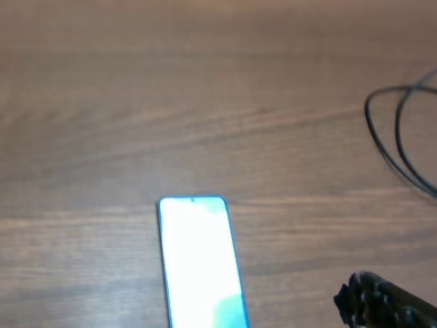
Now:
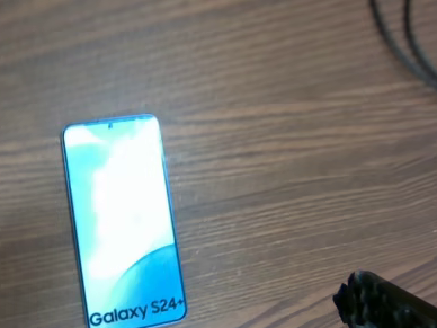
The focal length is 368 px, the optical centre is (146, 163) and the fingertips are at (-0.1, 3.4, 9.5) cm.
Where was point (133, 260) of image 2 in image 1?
[209, 303]
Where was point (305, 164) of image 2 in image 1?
[336, 242]
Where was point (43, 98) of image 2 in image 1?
[145, 178]
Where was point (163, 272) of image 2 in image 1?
[233, 315]
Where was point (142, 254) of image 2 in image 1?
[216, 299]
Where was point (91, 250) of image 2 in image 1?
[178, 292]
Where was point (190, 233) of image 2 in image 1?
[252, 287]
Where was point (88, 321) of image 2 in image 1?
out of view
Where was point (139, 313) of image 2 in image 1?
out of view
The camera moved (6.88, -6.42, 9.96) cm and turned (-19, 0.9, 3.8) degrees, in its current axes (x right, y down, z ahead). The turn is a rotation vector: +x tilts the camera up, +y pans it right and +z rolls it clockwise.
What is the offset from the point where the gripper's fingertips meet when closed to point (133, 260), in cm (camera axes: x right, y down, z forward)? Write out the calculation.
In image 1: (209, 303)
Lens distortion: small
Corrected for the turn = (209, 303) rotated by (19, -0.9, -3.8) degrees = (204, 171)
Shift in y = 171 - 260 = -89 px
Pixels from centre = 171 - 163 = 8 px
Depth = (focal length * move down - pixels from centre * move ahead) / shift = (368 * (-6.42) - 8 * 9.96) / (-89) = (-2362.56 - 79.68) / (-89) = -2442.24 / (-89) = 27.4 cm
Right of the camera = (x - centre x) * depth / focal length = (133 - 146) * 27.4 / 368 = -1.0 cm
Down from the camera = (y - centre y) * depth / focal length = (260 - 163) * 27.4 / 368 = 7.2 cm
From the fingertips = (right, down, depth) - fingertips = (-1.0, 7.2, 27.4) - (-0.1, 3.4, 9.5) = (-0.9, 3.8, 17.9) cm
Is that point where the fingertips would close? no
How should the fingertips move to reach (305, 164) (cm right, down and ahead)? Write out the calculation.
In image 1: (336, 242)
Lens distortion: small
Corrected for the turn = (336, 242) rotated by (19, -0.9, -3.8) degrees = (328, 106)
Shift in y = 106 - 164 = -58 px
Pixels from centre = 106 - 163 = -57 px
Depth = (focal length * move down - pixels from centre * move ahead) / shift = (368 * (-6.42) - (-57) * 9.96) / (-58) = (-2362.56 - (-567.72)) / (-58) = -1794.84 / (-58) = 30.9 cm
Right of the camera ~ 13.5 cm
Down from the camera ~ 0.1 cm
From the fingertips = (right, down, depth) - fingertips = (13.5, 0.1, 30.9) - (-0.1, 3.4, 9.5) = (13.6, -3.3, 21.4) cm
Is that point where the fingertips would close? no
